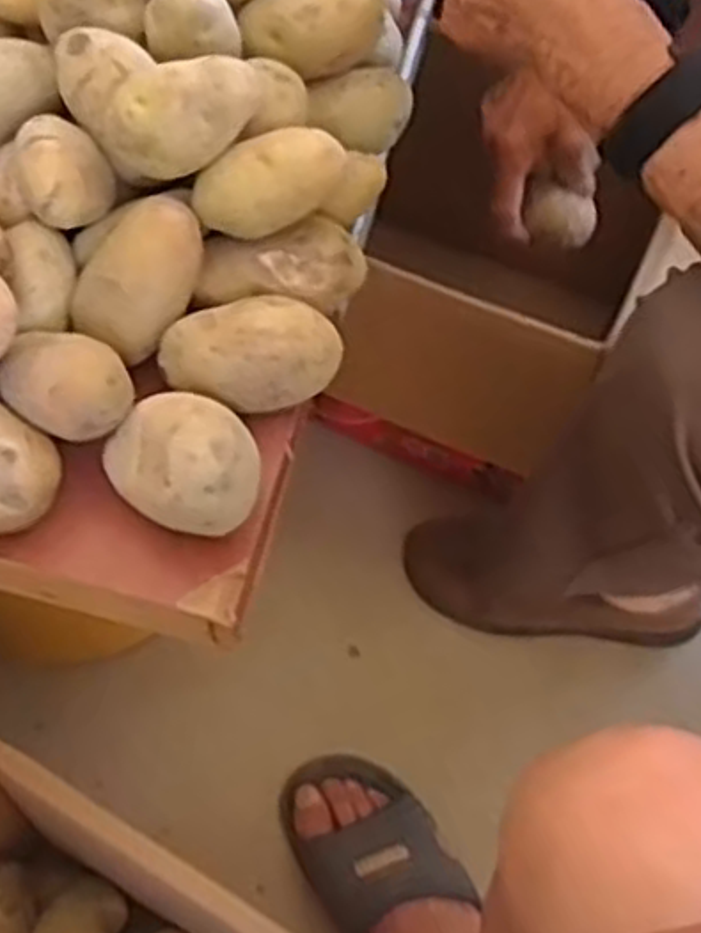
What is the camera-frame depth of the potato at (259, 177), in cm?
53.1
